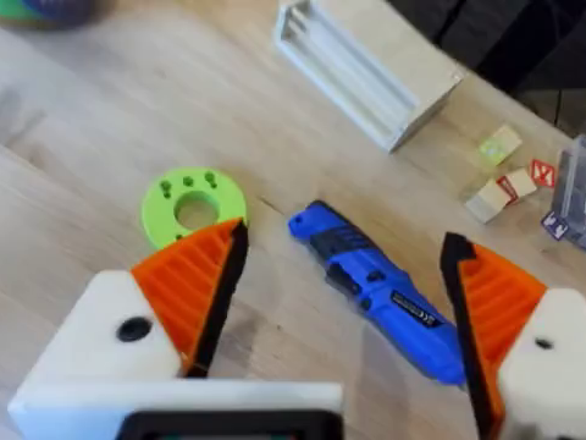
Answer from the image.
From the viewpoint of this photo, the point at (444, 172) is 48.8 centimeters away.
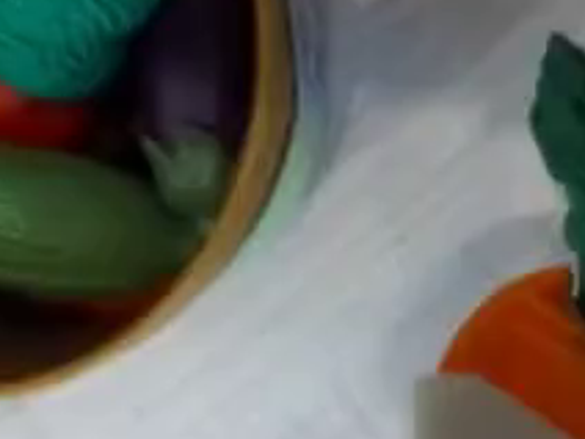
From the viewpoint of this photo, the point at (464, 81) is 27.1 centimeters away.
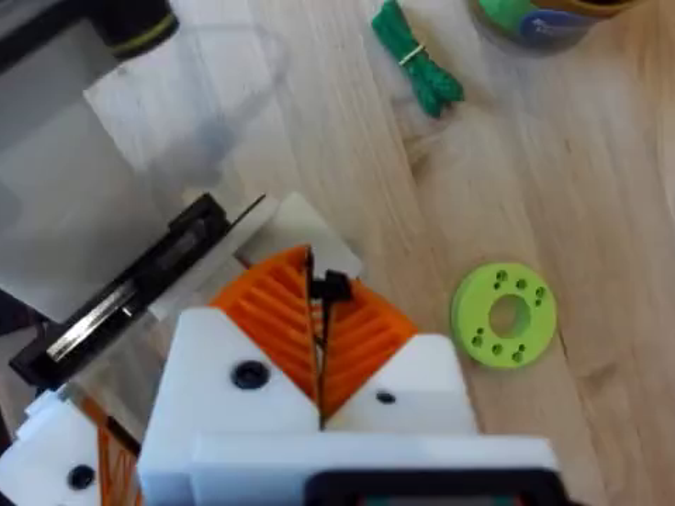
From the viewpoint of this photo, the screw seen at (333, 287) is 18.6 centimeters away.
